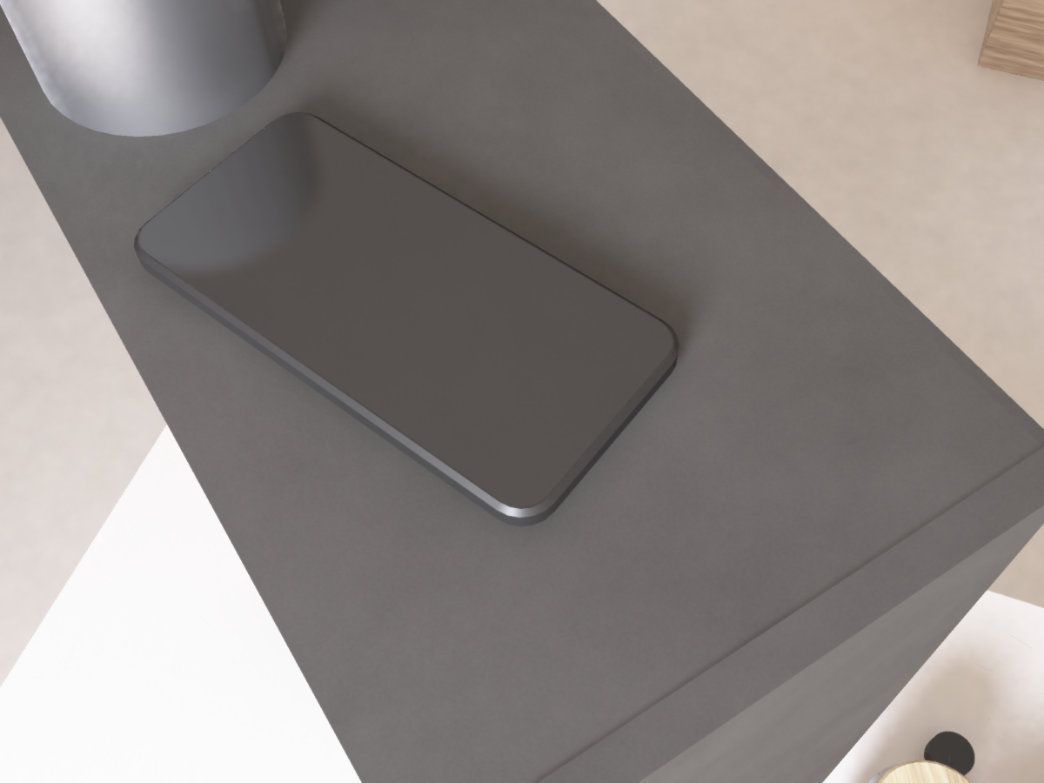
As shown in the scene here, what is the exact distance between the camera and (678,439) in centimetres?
28.7

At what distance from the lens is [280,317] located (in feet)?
0.98

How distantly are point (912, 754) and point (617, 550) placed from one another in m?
0.71

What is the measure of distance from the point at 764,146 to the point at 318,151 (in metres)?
2.30

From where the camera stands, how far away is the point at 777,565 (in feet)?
0.88

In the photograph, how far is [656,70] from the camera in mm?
361

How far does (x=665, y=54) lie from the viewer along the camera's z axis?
266.5cm

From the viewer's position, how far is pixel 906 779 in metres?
0.73

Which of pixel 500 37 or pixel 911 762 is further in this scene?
pixel 911 762

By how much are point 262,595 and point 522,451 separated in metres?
0.07

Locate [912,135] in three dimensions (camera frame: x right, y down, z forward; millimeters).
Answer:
(874, -574, 2507)

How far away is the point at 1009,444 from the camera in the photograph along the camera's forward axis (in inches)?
11.19

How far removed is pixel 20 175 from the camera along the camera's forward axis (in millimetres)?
2491

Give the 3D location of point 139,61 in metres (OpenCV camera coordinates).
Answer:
(-0.111, -0.096, 0.325)

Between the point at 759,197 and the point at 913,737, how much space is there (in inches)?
26.94

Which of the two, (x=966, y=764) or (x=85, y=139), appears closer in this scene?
(x=85, y=139)

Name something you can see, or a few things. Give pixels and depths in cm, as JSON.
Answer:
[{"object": "phone", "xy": [413, 313], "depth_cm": 30.0}]

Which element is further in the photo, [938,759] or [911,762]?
[938,759]
